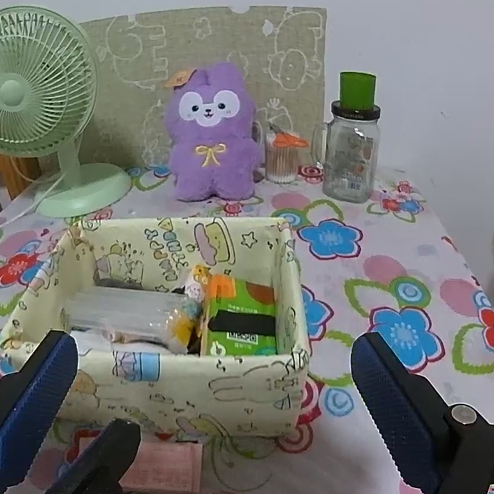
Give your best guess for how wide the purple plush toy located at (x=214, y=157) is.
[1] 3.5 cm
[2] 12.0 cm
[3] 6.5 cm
[2]
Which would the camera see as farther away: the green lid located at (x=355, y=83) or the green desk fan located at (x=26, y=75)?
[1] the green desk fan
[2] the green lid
[2]
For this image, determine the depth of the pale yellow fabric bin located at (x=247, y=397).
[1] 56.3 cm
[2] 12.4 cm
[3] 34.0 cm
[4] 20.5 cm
[4]
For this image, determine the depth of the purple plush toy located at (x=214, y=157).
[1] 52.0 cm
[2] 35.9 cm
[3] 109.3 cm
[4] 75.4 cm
[1]
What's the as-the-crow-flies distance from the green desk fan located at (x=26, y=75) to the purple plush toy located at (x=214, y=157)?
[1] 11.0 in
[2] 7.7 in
[1]
